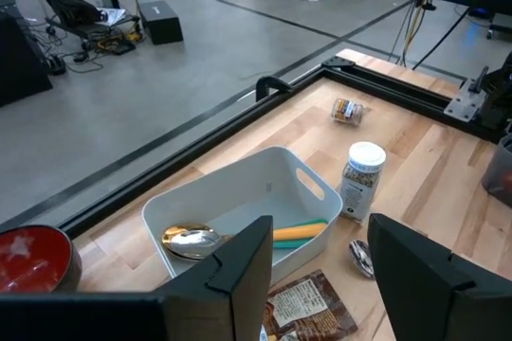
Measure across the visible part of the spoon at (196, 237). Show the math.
Real size ~ 4.5 cm
Edges: (188, 260), (201, 224)
Size in the image = sqrt((201 - 188)**2 + (260 - 224)**2) = 38 px
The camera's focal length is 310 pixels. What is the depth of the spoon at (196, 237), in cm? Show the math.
Distance = focal length * real size / size in the image = 310 * 4.5 / 38 = 36.7 cm
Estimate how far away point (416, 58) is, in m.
2.932
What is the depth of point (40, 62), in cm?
204.5
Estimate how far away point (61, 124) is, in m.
1.925
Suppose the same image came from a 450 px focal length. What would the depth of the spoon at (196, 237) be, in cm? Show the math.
Distance = focal length * real size / size in the image = 450 * 4.5 / 38 = 53.3 cm
